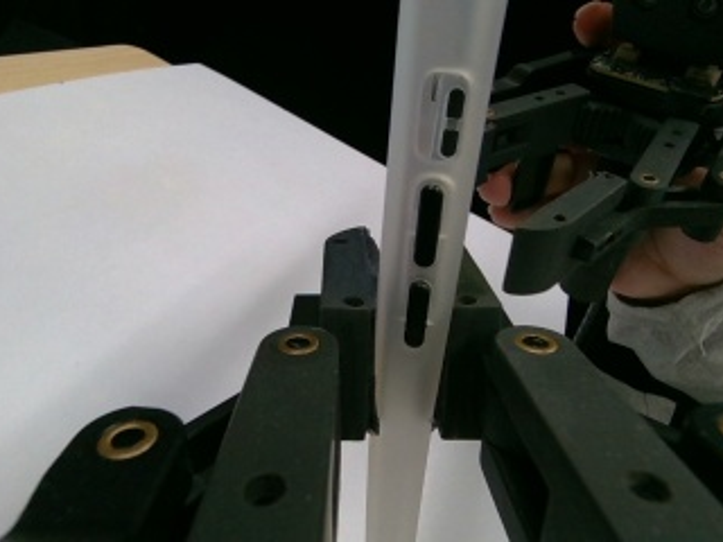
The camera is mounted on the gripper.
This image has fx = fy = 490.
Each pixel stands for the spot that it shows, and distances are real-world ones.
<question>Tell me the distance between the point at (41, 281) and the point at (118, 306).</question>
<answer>4cm</answer>
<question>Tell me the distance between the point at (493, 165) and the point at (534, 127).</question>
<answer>2cm</answer>
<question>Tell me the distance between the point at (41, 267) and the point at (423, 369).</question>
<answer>28cm</answer>
